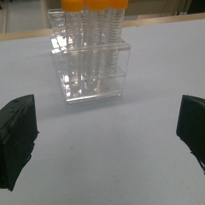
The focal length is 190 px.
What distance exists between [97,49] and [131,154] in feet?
0.385

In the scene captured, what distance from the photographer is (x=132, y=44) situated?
39.0cm

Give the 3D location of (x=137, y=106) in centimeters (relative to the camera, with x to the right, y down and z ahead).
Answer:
(4.6, 0.5, 24.6)

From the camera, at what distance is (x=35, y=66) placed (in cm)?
30.4

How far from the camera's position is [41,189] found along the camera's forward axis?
6.12 inches

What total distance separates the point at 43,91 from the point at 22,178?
0.413 ft

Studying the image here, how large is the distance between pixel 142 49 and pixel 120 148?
0.793ft

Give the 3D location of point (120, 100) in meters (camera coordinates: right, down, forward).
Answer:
(0.024, -0.003, 0.252)

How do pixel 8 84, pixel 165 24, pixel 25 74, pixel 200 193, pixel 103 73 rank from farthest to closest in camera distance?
pixel 165 24, pixel 25 74, pixel 8 84, pixel 103 73, pixel 200 193

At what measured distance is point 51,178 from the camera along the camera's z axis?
0.164 m

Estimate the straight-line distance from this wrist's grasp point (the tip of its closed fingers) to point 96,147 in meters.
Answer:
0.093

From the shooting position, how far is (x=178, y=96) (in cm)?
26.6

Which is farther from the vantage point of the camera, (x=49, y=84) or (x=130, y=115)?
(x=49, y=84)

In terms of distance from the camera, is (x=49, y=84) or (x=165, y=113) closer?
(x=165, y=113)

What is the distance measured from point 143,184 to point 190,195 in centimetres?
4.0

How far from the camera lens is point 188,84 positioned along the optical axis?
29.1 cm

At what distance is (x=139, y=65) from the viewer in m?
0.326

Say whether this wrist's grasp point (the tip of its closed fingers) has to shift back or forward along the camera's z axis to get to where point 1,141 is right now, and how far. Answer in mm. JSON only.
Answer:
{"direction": "back", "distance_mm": 50}

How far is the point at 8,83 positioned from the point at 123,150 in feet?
0.633

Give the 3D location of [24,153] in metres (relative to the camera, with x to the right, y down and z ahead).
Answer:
(-0.035, 0.022, 0.079)

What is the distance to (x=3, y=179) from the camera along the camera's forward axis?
0.216ft

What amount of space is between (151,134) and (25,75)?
0.205m

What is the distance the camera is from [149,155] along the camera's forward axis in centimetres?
19.2

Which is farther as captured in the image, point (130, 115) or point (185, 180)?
point (130, 115)

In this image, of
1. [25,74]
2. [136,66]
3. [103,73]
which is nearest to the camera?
[103,73]

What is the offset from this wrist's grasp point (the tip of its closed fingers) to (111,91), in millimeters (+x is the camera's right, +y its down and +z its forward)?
(11, -17, 140)

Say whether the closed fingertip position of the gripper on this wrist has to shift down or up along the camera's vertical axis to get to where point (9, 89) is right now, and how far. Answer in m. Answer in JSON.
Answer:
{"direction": "up", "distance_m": 0.021}
